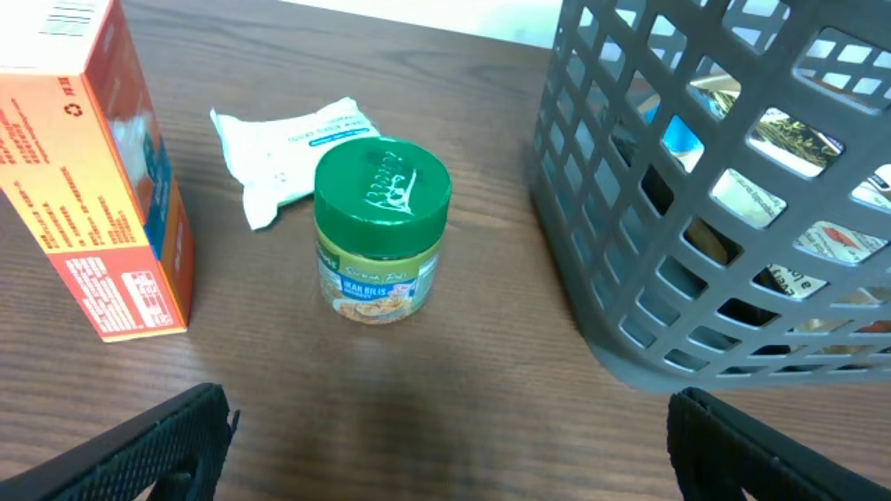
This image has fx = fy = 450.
Prompt: To get the white packet near (273, 150) out of the picture by the shortest sideways route, do I slide it left or right?
Response: Left

Prompt: Which side of the orange box near (88, 183) do I nudge, left or right, so it ends up farther from the middle of the image?
Response: Right

